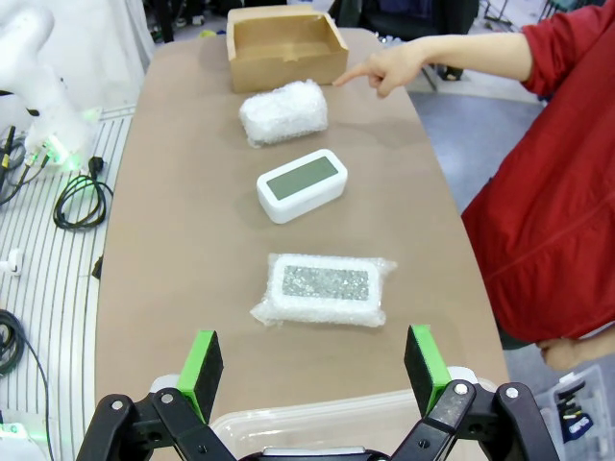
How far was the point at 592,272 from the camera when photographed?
0.415m

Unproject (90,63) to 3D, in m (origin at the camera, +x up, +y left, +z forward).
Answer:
(0.945, 1.177, 1.471)

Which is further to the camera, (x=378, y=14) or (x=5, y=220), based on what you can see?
(x=378, y=14)

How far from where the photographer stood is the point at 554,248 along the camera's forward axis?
477 millimetres

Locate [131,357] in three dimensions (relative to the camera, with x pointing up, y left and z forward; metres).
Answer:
(-0.168, 0.248, 0.429)

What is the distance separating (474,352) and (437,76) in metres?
2.336

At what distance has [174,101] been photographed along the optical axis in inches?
26.70

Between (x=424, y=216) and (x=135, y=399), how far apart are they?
1.715 feet

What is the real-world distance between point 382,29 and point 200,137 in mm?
1723

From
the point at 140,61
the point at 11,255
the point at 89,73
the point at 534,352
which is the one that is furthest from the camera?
the point at 140,61

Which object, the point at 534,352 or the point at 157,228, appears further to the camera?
the point at 534,352

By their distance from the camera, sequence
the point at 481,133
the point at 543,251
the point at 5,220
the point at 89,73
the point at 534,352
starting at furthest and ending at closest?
the point at 481,133
the point at 89,73
the point at 534,352
the point at 5,220
the point at 543,251

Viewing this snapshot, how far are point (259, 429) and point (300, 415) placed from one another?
0.055 metres

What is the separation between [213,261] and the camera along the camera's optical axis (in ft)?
1.659

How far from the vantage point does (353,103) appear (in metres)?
0.687

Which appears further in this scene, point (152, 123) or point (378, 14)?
point (378, 14)

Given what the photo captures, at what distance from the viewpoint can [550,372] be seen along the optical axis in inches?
50.76

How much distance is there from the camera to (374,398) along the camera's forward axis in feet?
1.353

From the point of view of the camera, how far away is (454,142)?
1.920m

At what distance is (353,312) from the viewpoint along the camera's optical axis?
42.3 cm

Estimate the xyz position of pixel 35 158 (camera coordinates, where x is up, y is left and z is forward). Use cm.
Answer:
(20.3, 69.8, 68.6)

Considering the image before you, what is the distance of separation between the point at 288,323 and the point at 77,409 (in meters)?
0.445

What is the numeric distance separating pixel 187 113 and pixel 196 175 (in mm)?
171
